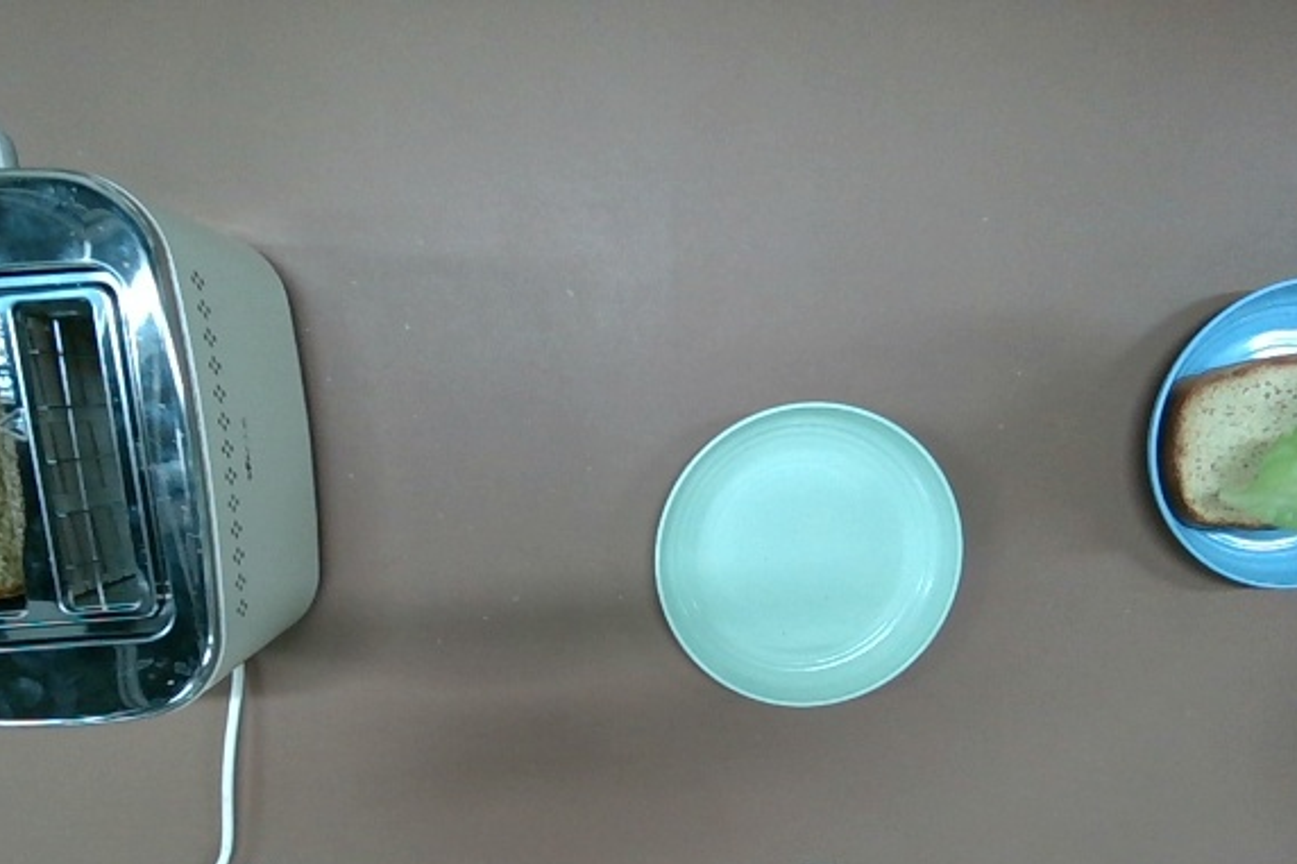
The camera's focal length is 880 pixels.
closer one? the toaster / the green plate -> the toaster
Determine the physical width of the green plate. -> approx. 7.8 inches
